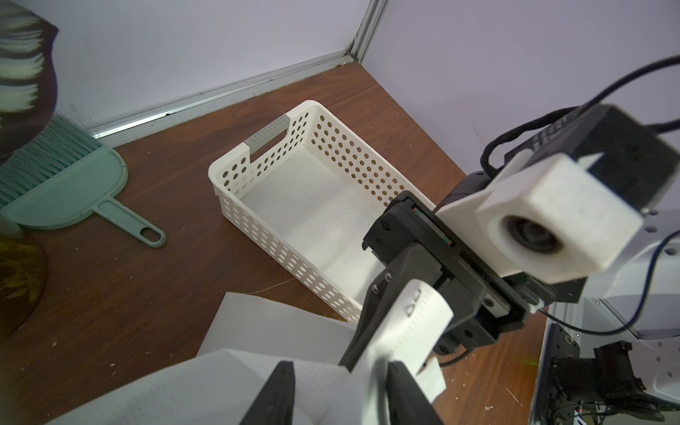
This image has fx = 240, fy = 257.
(1) From the tips of the fingers, how far forward along the approach axis is the white perforated basket located at (x=305, y=199)? Measure in inches.
Solution: 12.2 in
(2) How much do the fingers need to go left or right to get in line with the white perforated basket located at (x=305, y=199)? Measure in inches.
Solution: left: 2.2 in
